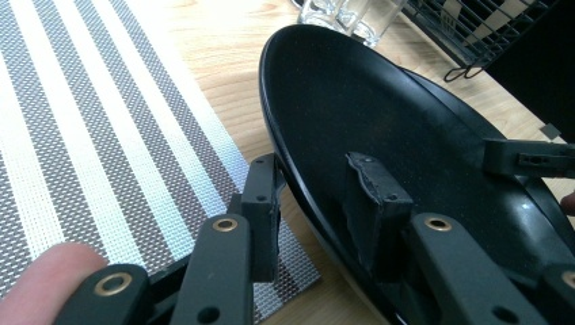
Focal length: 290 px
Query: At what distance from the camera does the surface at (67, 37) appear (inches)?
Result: 7.1
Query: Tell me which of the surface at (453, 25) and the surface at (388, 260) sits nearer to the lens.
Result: surface at (388, 260)
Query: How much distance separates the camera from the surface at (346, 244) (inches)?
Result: 3.3
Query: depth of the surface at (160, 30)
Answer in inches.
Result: 8.6
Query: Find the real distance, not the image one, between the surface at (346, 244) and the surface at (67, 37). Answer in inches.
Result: 8.1
